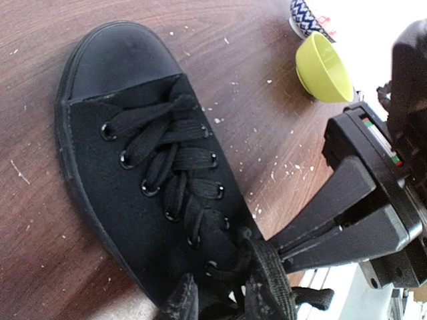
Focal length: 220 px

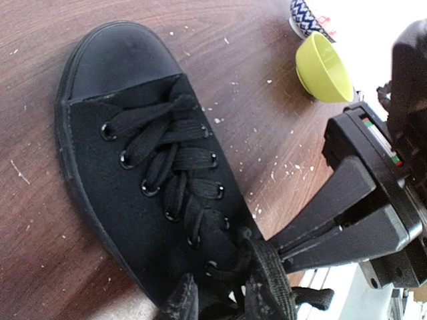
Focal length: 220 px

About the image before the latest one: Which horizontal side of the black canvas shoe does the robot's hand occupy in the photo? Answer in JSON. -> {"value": "right"}
